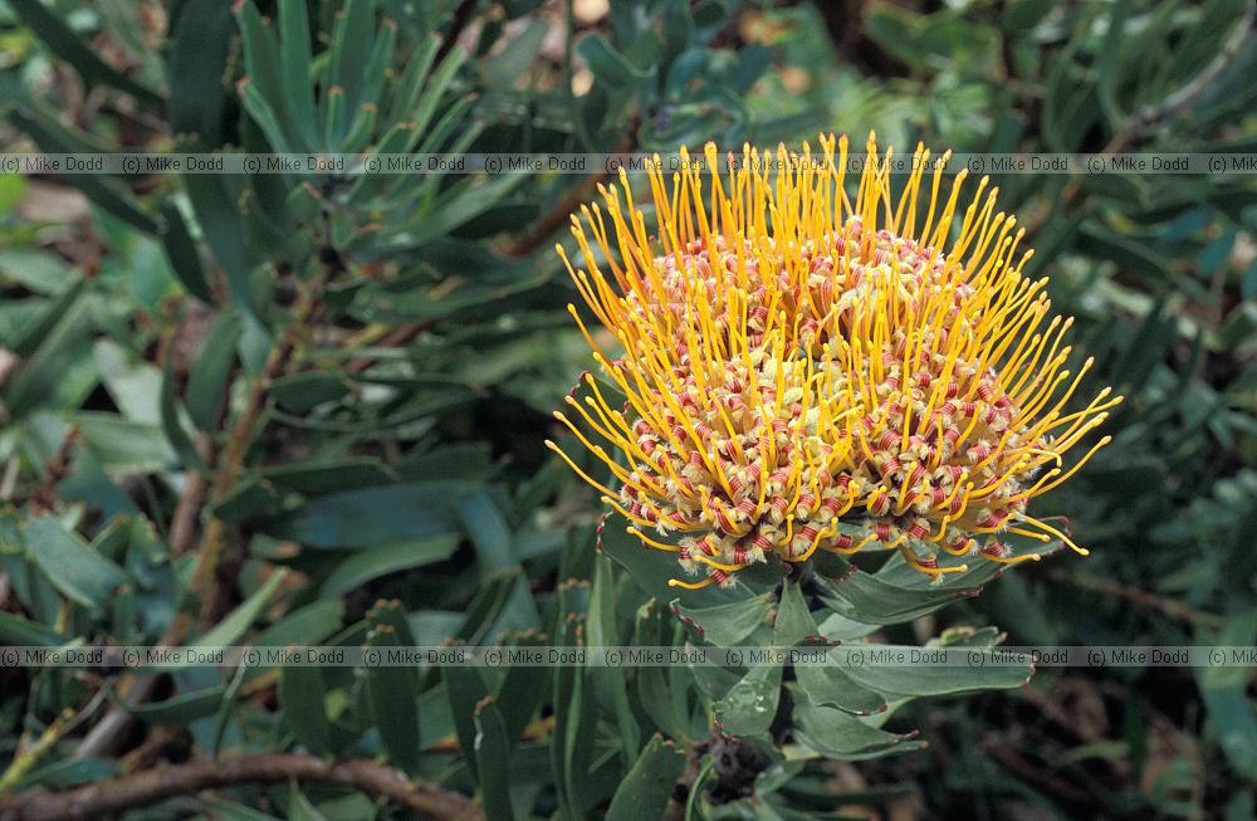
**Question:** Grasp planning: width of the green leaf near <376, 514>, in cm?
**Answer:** 1.3

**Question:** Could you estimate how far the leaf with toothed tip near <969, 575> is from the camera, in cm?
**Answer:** 30.3

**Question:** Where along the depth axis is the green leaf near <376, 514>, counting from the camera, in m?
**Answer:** 0.433

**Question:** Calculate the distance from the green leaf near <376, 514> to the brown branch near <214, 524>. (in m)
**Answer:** 0.040

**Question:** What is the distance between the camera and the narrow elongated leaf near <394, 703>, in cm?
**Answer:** 36.6

